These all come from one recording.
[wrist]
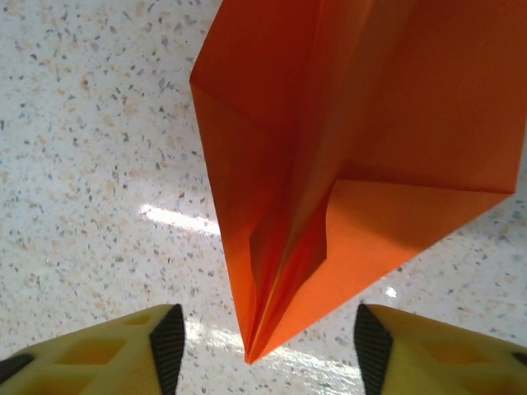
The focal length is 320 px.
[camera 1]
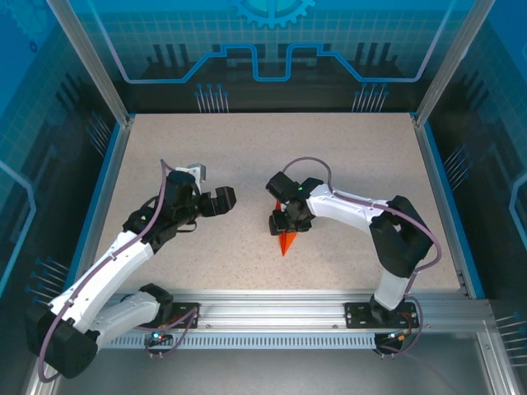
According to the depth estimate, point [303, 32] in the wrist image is 99 mm from the camera.
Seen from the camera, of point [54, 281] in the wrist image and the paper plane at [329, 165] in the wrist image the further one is point [54, 281] in the wrist image.
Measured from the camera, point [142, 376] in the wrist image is 65 mm away.
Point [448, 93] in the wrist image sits 95 mm from the camera.
